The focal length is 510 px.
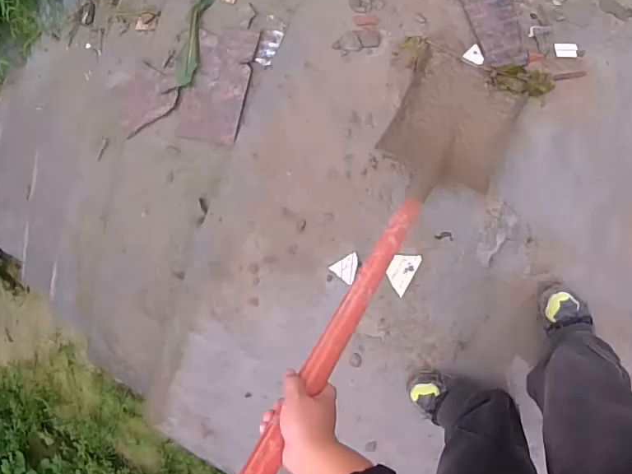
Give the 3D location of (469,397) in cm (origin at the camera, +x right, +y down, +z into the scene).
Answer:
(30.6, 32.7, 95.6)

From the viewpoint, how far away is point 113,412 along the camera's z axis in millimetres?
2540

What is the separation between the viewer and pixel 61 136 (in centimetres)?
172.4

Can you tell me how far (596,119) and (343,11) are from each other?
60.8cm

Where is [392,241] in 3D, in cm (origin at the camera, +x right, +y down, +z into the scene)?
(11.0, 0.6, 72.5)

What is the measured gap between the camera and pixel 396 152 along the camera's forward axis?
1.031 meters

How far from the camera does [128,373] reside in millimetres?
1452

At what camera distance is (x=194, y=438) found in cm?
125.2

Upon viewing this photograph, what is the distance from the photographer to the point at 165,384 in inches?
49.58

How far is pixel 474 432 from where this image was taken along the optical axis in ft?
2.808

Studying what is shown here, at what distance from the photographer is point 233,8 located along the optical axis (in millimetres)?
1245

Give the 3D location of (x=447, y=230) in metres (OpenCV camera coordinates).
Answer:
(0.281, -0.015, 1.059)

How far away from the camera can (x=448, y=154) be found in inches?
39.52
